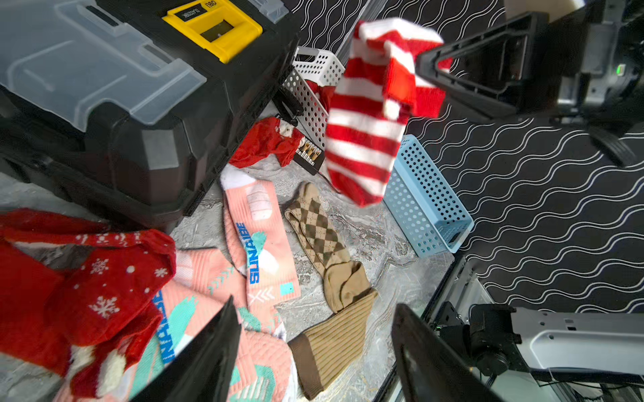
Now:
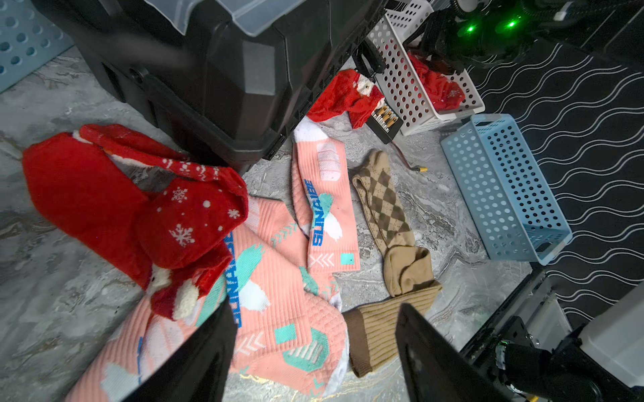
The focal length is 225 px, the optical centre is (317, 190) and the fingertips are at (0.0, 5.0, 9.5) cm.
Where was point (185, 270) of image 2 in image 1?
[109, 342]
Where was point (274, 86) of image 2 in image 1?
[177, 160]
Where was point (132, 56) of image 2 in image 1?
[33, 149]
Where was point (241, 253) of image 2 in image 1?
[173, 309]
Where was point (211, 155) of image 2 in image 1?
[131, 220]
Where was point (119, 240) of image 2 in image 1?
[29, 330]
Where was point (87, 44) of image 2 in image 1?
out of view
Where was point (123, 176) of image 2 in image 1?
[31, 261]
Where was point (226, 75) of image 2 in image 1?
[129, 159]
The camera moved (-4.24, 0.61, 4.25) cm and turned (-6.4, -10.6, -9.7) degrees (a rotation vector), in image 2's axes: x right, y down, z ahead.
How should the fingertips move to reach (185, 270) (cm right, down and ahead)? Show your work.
Same point in image 1: (109, 342)
Lens distortion: small
Without the rotation = (109, 342) rotated by (6.4, 10.6, 9.7) degrees = (168, 264)
Parallax in x = 168 - 185 = -17 px
Pixels from centre = 168 - 317 = -149 px
Depth = (focal length * move right - pixels from centre * move ahead) / parallax = (225 * (-4.24) - (-149) * 4.25) / (-17) = (-954 - (-633.25)) / (-17) = -320.75 / (-17) = 18.9 cm
Right of the camera ~ -11.1 cm
Down from the camera ~ 6.4 cm
From the fingertips = (right, down, depth) - fingertips = (-11.1, 6.4, 18.9) - (0.0, 5.0, 9.5) = (-11.1, 1.4, 9.4) cm
Between the fingers? no
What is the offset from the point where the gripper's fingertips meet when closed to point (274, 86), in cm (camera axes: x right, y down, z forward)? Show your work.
Same point in image 1: (177, 160)
Lens distortion: small
Without the rotation = (177, 160) rotated by (6.4, 10.6, 9.7) degrees = (235, 119)
Parallax in x = 235 - 274 = -39 px
Pixels from centre = 235 - 317 = -82 px
Depth = (focal length * move right - pixels from centre * move ahead) / parallax = (225 * (-4.24) - (-82) * 4.25) / (-39) = (-954 - (-348.5)) / (-39) = -605.5 / (-39) = 15.5 cm
Right of the camera ~ -3.0 cm
Down from the camera ~ -6.7 cm
From the fingertips = (right, down, depth) - fingertips = (-3.0, -6.7, 15.5) - (0.0, 5.0, 9.5) = (-3.0, -11.7, 6.0) cm
Between the fingers? no
